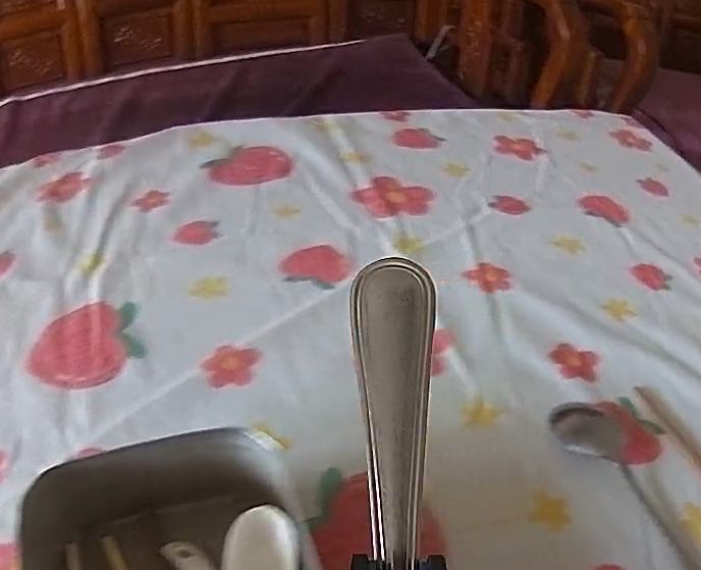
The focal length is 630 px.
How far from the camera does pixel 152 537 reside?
27.7 centimetres

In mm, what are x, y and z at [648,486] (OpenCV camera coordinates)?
(169, 109, 313)

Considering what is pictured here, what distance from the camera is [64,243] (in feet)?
1.560

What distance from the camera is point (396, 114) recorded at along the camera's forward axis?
67.7 cm

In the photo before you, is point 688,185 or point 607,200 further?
point 688,185

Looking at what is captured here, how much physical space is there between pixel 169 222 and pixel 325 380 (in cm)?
21.3

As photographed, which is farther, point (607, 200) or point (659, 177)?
point (659, 177)

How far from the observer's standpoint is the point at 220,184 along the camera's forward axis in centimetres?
54.4

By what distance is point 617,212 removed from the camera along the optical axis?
0.545 meters

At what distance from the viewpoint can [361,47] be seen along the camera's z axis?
1.179 meters

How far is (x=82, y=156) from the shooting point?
1.953 ft

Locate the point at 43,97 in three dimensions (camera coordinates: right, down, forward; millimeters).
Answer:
(-562, -370, 1030)

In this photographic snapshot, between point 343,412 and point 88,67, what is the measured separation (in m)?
1.065

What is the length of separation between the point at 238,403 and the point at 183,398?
0.033m

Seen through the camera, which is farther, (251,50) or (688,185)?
(251,50)

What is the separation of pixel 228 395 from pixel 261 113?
2.173ft

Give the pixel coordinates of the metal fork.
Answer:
(393,439)

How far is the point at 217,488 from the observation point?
0.946 feet
